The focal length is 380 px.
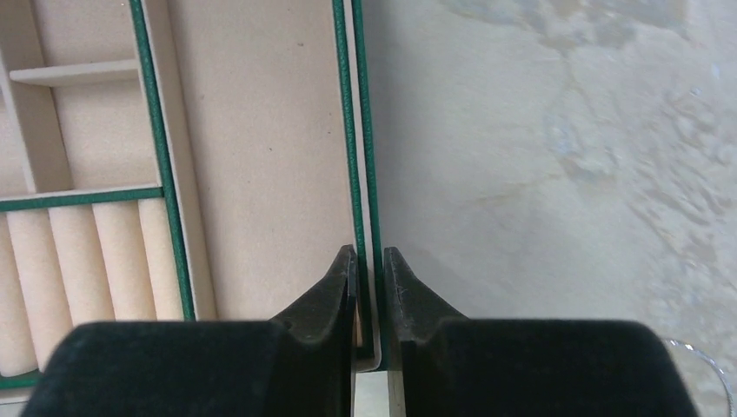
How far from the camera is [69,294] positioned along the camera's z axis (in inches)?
5.87

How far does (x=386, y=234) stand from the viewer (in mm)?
199

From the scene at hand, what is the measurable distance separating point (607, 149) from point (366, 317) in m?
0.15

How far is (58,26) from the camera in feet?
0.47

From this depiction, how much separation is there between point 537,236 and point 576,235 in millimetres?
21

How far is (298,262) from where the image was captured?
0.16 m

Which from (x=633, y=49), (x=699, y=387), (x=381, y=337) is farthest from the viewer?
(x=699, y=387)

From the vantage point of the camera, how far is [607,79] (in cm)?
18.7

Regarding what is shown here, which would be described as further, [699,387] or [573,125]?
[699,387]

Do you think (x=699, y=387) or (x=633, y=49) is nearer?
(x=633, y=49)

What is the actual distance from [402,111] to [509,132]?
55mm

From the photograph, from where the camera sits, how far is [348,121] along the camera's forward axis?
133 millimetres

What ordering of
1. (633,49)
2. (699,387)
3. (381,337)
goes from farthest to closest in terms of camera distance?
(699,387)
(633,49)
(381,337)

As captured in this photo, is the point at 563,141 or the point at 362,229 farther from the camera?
the point at 563,141

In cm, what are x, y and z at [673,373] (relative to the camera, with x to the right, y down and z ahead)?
(2.5, 1.3, 3.1)

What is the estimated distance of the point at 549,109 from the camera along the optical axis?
7.44 inches

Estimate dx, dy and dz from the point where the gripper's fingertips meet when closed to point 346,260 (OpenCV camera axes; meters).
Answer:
(-0.008, 0.000, -0.026)

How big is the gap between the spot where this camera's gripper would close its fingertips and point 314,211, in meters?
0.03

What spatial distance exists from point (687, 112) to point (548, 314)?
12.7 centimetres

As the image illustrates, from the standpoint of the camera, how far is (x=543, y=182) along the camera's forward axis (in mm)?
196

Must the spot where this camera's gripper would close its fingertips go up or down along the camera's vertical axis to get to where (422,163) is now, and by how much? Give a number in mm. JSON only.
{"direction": "up", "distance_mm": 41}

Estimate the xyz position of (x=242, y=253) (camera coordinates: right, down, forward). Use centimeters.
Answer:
(-5.5, 1.6, 15.4)

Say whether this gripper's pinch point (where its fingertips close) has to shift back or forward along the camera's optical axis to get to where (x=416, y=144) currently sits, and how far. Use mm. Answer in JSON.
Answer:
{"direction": "forward", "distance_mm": 41}

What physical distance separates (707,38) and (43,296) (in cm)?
32.1

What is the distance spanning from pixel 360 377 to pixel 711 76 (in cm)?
24.2

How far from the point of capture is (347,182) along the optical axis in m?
0.15

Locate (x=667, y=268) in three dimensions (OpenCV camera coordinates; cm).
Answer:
(16.2, 3.0, 20.7)
